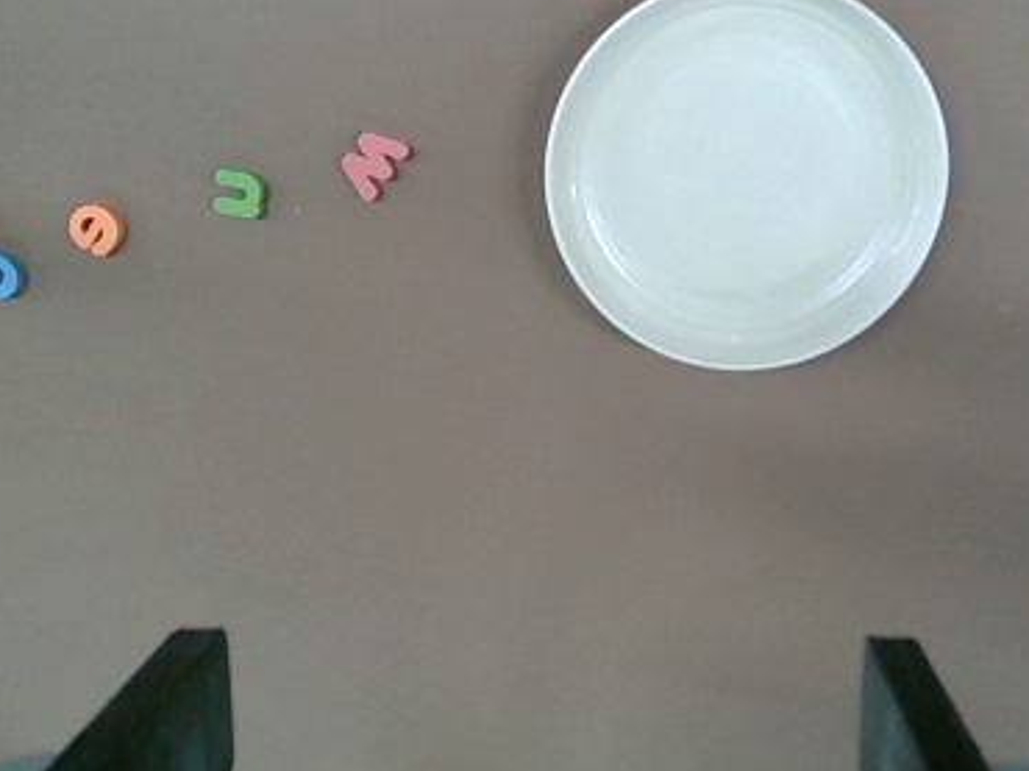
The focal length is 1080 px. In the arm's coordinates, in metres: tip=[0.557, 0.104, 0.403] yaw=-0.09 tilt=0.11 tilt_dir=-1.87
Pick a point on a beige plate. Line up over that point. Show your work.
Beige plate: at (743, 168)
Going straight down, the gripper lands at: (616, 214)
Gap right in the picture: about 0.065 m
Gap up in the picture: about 0.023 m
Picture right, in the arm's axes = (cos(yaw), sin(yaw)) = (cos(-0.09), sin(-0.09)) = (0.996, -0.090)
Picture up, in the arm's axes = (-sin(yaw), cos(yaw)) = (0.090, 0.996)
Move = gap right * picture right + gap up * picture up = 0.065 * (0.996, -0.090) + 0.023 * (0.090, 0.996) = (0.067, 0.017) m
Goal = tip + move = (0.557, 0.104) + (0.067, 0.017) = (0.624, 0.121) m
Length of the move = sqrt(0.067^2 + 0.017^2) = 0.069 m
Lined up to begin with (within 0.02 m)? 0.069 >= 0.02, so no
